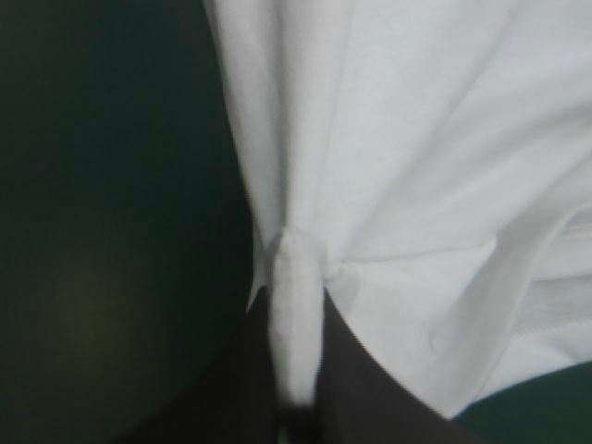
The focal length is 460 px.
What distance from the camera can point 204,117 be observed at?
182mm

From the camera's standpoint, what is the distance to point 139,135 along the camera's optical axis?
0.595 ft

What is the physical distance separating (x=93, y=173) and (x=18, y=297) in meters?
0.057

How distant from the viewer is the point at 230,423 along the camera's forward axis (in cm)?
6.2

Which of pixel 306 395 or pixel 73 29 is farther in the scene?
pixel 73 29

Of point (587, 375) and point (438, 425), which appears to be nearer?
point (438, 425)

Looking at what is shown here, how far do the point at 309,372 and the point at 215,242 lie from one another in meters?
0.106

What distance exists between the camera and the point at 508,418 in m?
0.188

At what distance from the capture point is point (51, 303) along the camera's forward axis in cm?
18.1

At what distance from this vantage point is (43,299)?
7.13 inches

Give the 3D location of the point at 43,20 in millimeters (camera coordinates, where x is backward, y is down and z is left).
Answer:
(-180, -69, 96)

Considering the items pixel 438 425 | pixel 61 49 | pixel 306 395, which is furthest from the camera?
pixel 61 49

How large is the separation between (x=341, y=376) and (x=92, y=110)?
5.90 inches

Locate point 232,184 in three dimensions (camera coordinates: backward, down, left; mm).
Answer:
(-183, -6, 24)

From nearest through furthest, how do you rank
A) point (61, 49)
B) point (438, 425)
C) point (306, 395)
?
point (438, 425) → point (306, 395) → point (61, 49)

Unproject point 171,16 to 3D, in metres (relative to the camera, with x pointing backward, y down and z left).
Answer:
(-0.181, -0.072, 0.047)

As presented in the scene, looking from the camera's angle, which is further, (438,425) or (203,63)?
(203,63)

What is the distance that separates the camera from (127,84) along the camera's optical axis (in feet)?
0.594

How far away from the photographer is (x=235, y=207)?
7.21 inches

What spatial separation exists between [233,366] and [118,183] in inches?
4.82

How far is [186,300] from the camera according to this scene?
7.18 inches

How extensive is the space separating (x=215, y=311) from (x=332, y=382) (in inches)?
4.55
